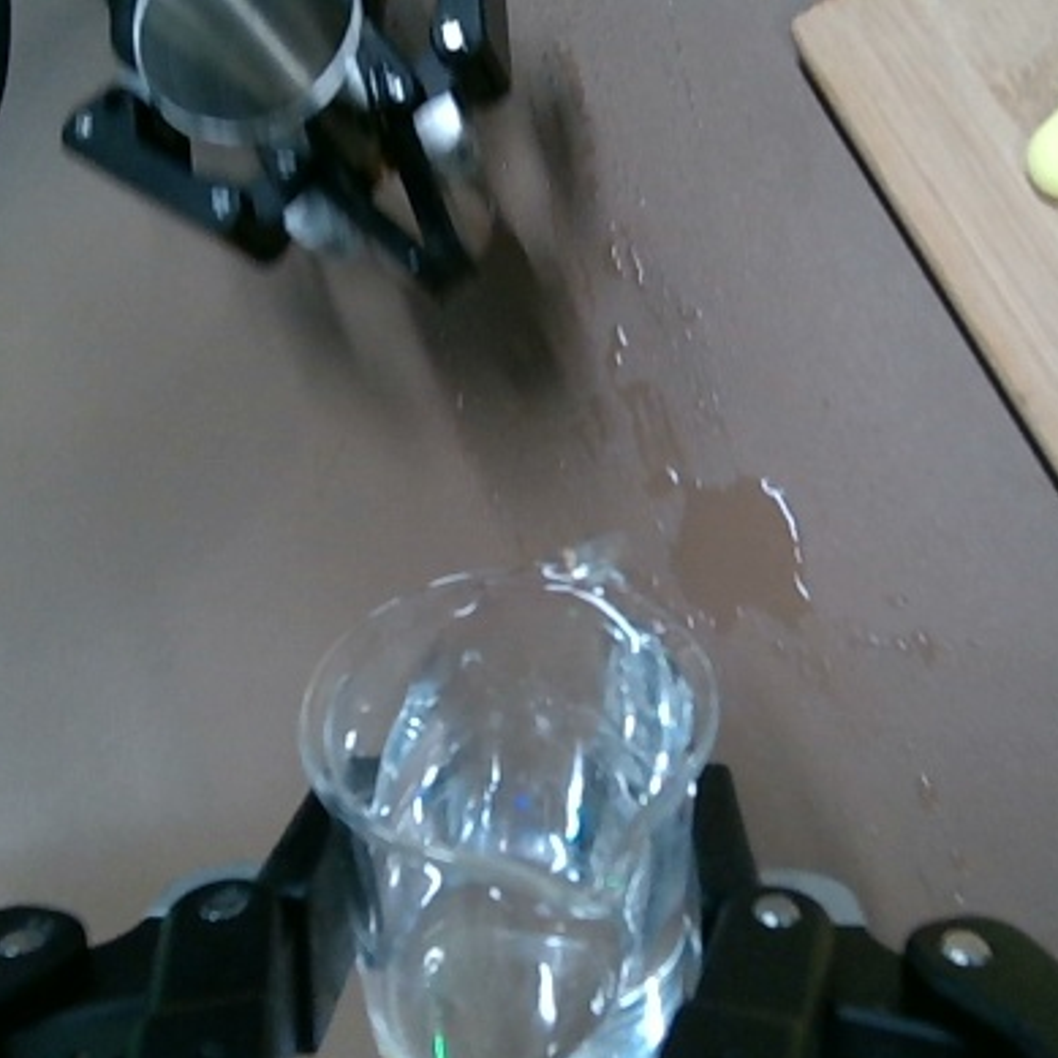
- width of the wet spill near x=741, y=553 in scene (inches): 1.4
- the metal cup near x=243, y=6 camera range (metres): 0.226
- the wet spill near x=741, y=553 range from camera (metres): 0.301
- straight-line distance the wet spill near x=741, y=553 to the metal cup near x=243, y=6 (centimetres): 18.8
